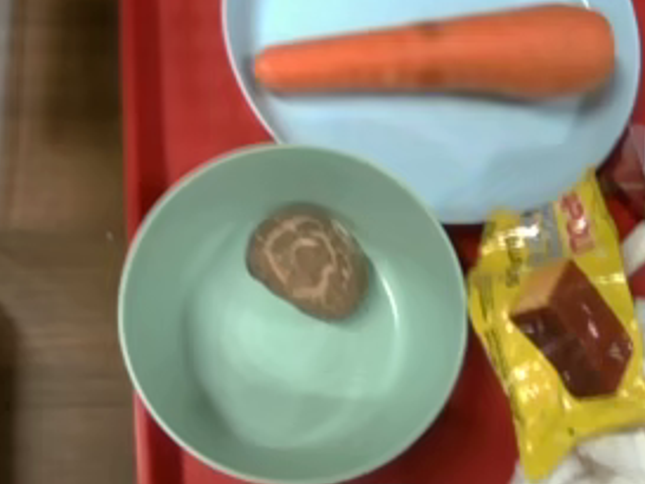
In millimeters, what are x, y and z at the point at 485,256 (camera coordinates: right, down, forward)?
(61, 5, 282)

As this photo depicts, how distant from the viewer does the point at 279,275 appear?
0.947ft

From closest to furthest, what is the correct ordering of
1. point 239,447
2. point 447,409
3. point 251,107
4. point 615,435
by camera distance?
1. point 615,435
2. point 239,447
3. point 447,409
4. point 251,107

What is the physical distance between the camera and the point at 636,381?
0.24m

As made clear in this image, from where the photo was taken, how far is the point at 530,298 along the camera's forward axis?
25.5 centimetres

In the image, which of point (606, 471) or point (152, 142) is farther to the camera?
point (152, 142)

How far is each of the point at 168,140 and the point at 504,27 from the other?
146 mm

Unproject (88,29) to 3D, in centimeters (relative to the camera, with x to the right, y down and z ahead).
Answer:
(-9.9, -9.0, 33.6)

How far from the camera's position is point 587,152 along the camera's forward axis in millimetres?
330

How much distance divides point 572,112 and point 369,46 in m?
0.10

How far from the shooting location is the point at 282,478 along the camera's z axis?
0.25 metres

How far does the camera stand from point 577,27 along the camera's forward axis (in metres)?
0.31

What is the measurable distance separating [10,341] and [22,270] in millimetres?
28

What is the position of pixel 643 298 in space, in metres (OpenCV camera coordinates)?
(0.111, 0.020, 0.257)

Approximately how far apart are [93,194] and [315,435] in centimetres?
13.1

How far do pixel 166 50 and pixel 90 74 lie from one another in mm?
33

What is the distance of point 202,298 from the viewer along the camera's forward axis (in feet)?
0.99

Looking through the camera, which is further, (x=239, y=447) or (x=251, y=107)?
(x=251, y=107)

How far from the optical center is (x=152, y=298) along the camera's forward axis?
27.3cm

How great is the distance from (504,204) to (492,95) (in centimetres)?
5.3

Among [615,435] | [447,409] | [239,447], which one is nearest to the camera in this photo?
[615,435]

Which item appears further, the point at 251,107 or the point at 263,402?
the point at 251,107

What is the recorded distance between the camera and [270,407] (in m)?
0.30
